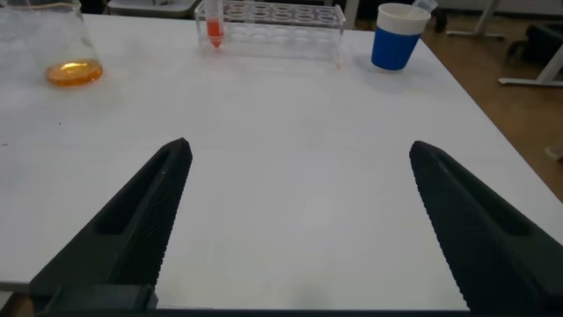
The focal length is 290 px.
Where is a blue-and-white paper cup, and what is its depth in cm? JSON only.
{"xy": [403, 18], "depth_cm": 41.6}
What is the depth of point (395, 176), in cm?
31.4
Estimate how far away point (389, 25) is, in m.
0.430
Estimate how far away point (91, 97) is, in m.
0.394
